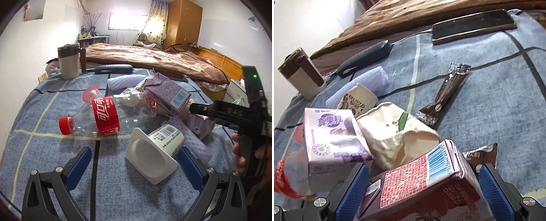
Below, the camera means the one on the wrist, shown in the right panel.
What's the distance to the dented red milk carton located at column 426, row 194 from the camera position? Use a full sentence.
Seen from the camera, the dented red milk carton located at column 426, row 194 lies at a depth of 8.0 cm.

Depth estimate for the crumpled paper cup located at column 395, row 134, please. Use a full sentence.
The camera is separated from the crumpled paper cup located at column 395, row 134 by 12.8 cm.

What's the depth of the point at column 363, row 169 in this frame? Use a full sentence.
The point at column 363, row 169 appears at a camera distance of 10.3 cm.

